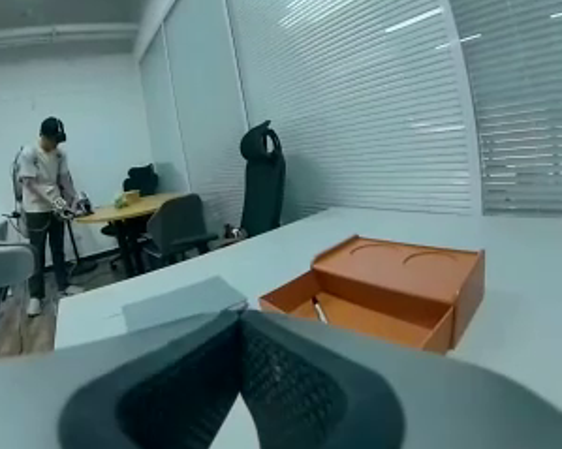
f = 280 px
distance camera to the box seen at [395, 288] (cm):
40
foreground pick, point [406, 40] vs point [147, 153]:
point [406, 40]
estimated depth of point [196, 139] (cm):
213
